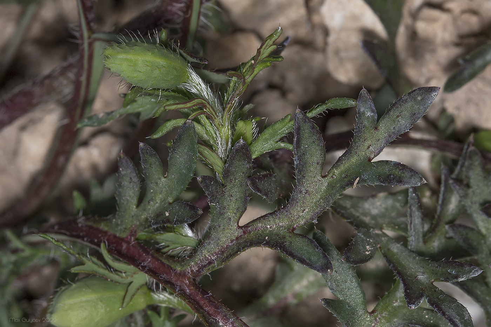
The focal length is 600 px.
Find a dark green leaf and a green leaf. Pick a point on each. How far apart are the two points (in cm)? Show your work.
Dark green leaf: at (343, 288), depth ≈ 7.4 cm
Green leaf: at (288, 126), depth ≈ 7.3 cm
Difference across the image ≈ 2.1 cm
Depth difference = 7.4 - 7.3 = 0.1 cm
Total distance = sqrt(difference across the image^2 + depth difference^2) = sqrt(2.1^2 + 0.1^2) = 2.1 cm
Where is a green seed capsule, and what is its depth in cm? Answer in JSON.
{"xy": [146, 65], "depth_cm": 6.7}
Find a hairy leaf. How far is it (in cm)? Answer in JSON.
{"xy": [157, 186], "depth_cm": 7.8}
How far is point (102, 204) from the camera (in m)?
0.10
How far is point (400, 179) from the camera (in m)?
0.07
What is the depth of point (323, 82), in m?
0.11
